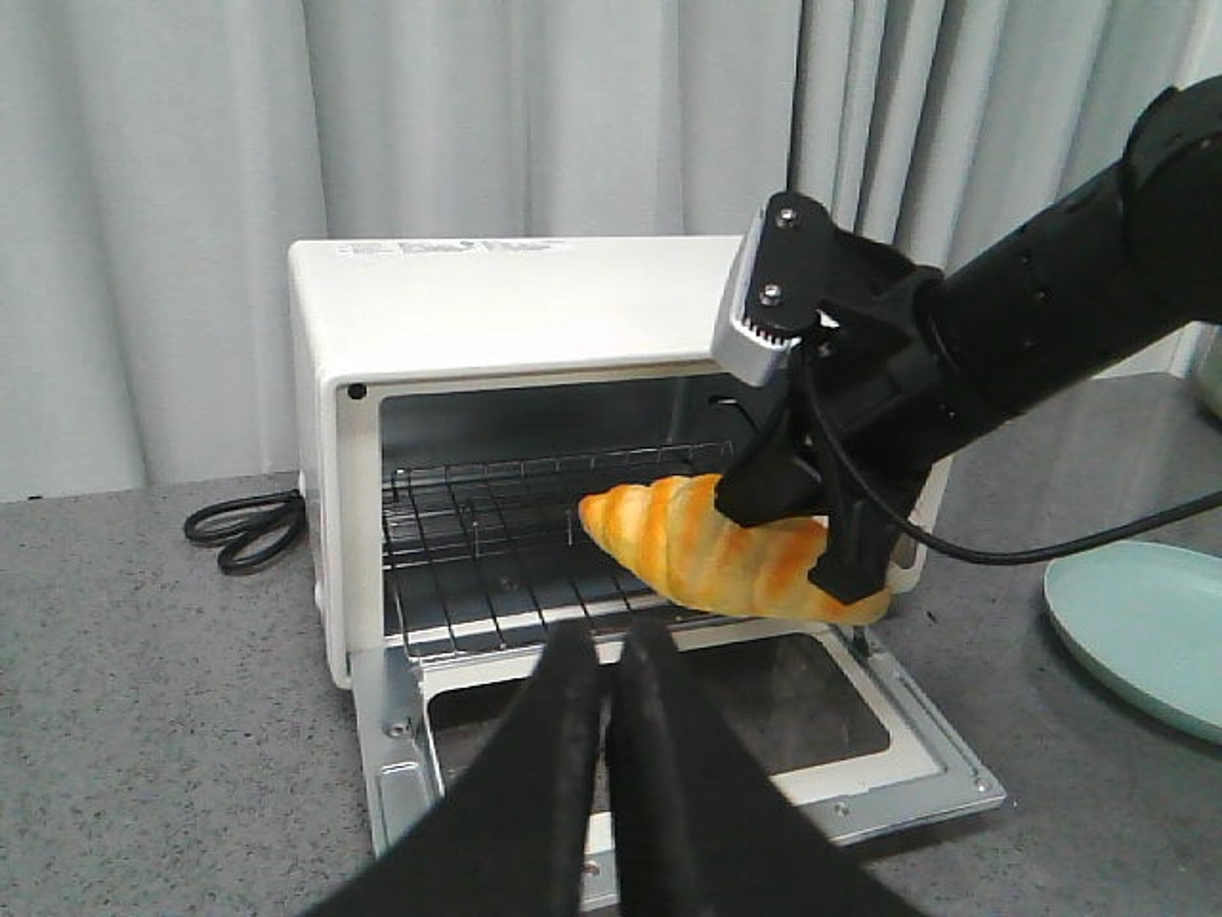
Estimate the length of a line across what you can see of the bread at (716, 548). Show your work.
Actual span ≈ 14.4 cm
Edges: (600, 495), (873, 620)
Apparent span = sqrt((873 - 600)^2 + (620 - 495)^2) = 300 px
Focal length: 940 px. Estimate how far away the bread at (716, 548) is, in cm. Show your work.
Distance from the camera = focal length * actual span / apparent span = 940 * 14.4 / 300 = 45.1 cm
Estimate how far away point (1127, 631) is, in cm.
62.3
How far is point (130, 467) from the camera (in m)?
0.68
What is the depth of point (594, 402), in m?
0.64
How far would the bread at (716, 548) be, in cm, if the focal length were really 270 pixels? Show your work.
Distance from the camera = focal length * actual span / apparent span = 270 * 14.4 / 300 = 13.0 cm
